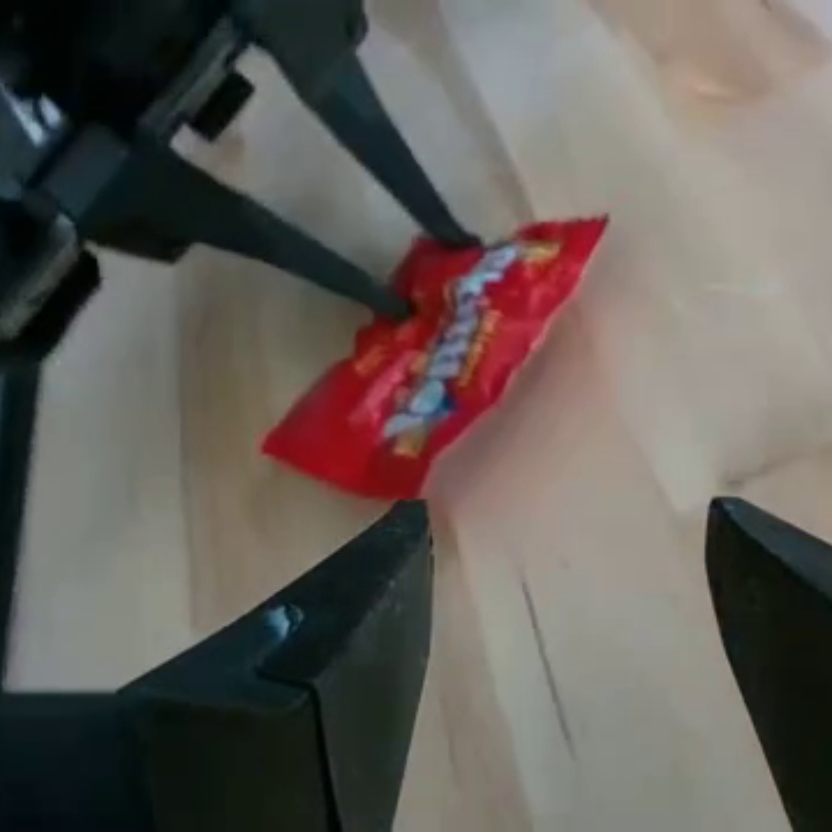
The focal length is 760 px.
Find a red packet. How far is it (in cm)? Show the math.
Position in the image: (400, 396)
Edges: (333, 481), (531, 225)
Span in the image = sqrt((531 - 333)^2 + (481 - 225)^2) = 324 px
Real span: about 8.2 cm
Distance from the camera = focal length * real span / span in the image = 760 * 8.2 / 324 = 19.2 cm
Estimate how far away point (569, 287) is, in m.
0.179
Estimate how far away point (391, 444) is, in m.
0.181
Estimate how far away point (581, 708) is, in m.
0.140
